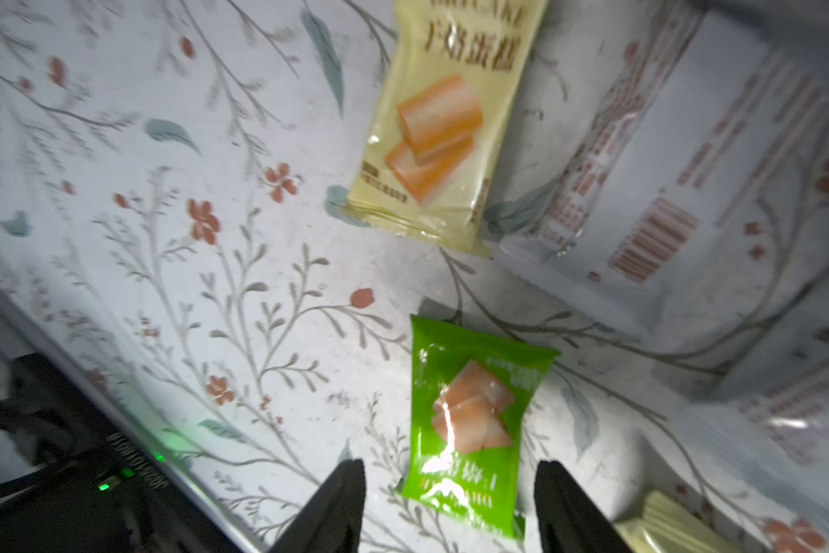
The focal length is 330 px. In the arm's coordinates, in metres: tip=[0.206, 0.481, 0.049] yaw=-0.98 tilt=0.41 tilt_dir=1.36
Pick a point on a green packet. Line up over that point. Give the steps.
Green packet: at (478, 374)
Spot straight below the gripper: (470, 439)
Gap right in the image ≈ 0.002 m
Gap up in the image ≈ 0.023 m
Image right, in the arm's axes = (cos(yaw), sin(yaw)) = (cos(-0.98), sin(-0.98)) = (0.557, -0.830)
Image up, in the arm's axes = (-sin(yaw), cos(yaw)) = (0.830, 0.557)
Move = gap right × image right + gap up × image up = 0.002 × (0.557, -0.830) + 0.023 × (0.830, 0.557) = (0.020, 0.011) m
Goal = tip + move = (0.206, 0.481) + (0.020, 0.011) = (0.226, 0.492) m
Distance to move = √(0.020² + 0.011²) = 0.023 m
Already lined up (within 0.02 m)? 0.023 ≥ 0.02, so no
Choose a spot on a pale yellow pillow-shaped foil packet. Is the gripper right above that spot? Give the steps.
Pale yellow pillow-shaped foil packet: at (465, 42)
Spot straight below the gripper: (470, 439)
Gap right in the image ≈ -0.002 m
Gap up in the image ≈ 0.111 m
Image right, in the arm's axes = (cos(yaw), sin(yaw)) = (cos(-0.98), sin(-0.98)) = (0.557, -0.830)
Image up, in the arm's axes = (-sin(yaw), cos(yaw)) = (0.830, 0.557)
Move = gap right × image right + gap up × image up = -0.002 × (0.557, -0.830) + 0.111 × (0.830, 0.557) = (0.091, 0.063) m
Goal = tip + move = (0.206, 0.481) + (0.091, 0.063) = (0.297, 0.544) m
Distance to move = √(0.091² + 0.063²) = 0.111 m
Lined up (within 0.02 m)? 0.111 ≥ 0.02, so no
